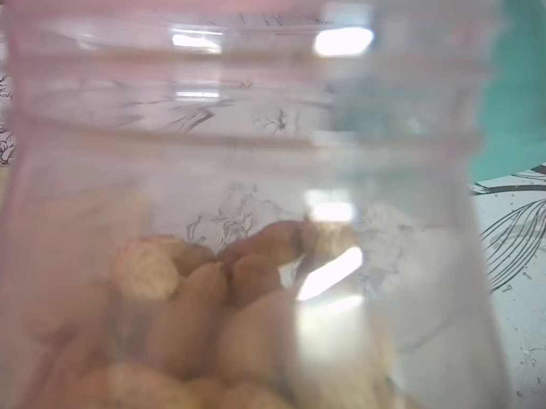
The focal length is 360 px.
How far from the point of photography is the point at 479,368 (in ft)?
0.940

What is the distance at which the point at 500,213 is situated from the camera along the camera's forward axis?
349mm

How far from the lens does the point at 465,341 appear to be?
0.294 m

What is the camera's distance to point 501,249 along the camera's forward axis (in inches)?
13.14

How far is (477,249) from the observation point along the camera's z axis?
32.9 cm

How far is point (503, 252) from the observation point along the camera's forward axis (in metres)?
0.333
